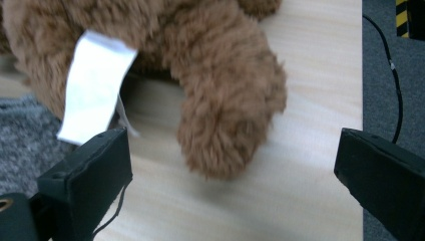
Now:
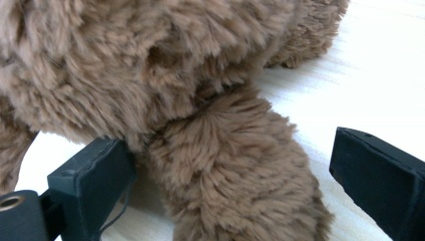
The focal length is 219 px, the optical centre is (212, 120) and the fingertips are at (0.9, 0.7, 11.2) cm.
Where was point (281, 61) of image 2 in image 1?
[248, 11]
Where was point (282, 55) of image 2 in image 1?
[247, 4]
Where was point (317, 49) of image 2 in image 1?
[272, 3]
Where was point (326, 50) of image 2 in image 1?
[278, 6]
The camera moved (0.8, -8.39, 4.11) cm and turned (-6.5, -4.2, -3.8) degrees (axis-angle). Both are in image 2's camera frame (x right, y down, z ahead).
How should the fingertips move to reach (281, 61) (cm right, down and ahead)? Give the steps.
Same point in image 1: (248, 11)
Lens distortion: small
With the camera's turn undone = (248, 11) rotated by (6.5, 4.2, 3.8) degrees = (276, -21)
Disparity in y = -21 - 61 = -82 px
Pixels from centre = -21 - 120 = -141 px
Depth = (focal length × move down - pixels from centre × move ahead) / disparity = (219 × (-8.39) - (-141) × 4.11) / (-82) = (-1837.41 - (-579.51)) / (-82) = -1257.9 / (-82) = 15.3 cm
Right of the camera = (x - centre x) × depth / focal length = (281 - 212) × 15.3 / 219 = 4.8 cm
Down from the camera = (y - centre y) × depth / focal length = (61 - 120) × 15.3 / 219 = -4.1 cm
From the fingertips = (right, down, depth) - fingertips = (4.8, -4.1, 15.3) - (0.9, 0.7, 11.2) = (3.9, -4.8, 4.1) cm
Is that point where the fingertips would close? no
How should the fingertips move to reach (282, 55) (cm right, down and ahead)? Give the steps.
Same point in image 1: (247, 4)
Lens distortion: small
With the camera's turn undone = (247, 4) rotated by (6.5, 4.2, 3.8) degrees = (276, -29)
Disparity in y = -29 - 55 = -84 px
Pixels from centre = -29 - 120 = -149 px
Depth = (focal length × move down - pixels from centre × move ahead) / disparity = (219 × (-8.39) - (-149) × 4.11) / (-84) = (-1837.41 - (-612.39)) / (-84) = -1225.02 / (-84) = 14.6 cm
Right of the camera = (x - centre x) × depth / focal length = (282 - 212) × 14.6 / 219 = 4.7 cm
Down from the camera = (y - centre y) × depth / focal length = (55 - 120) × 14.6 / 219 = -4.3 cm
From the fingertips = (right, down, depth) - fingertips = (4.7, -4.3, 14.6) - (0.9, 0.7, 11.2) = (3.8, -5.0, 3.4) cm
Is that point where the fingertips would close? no
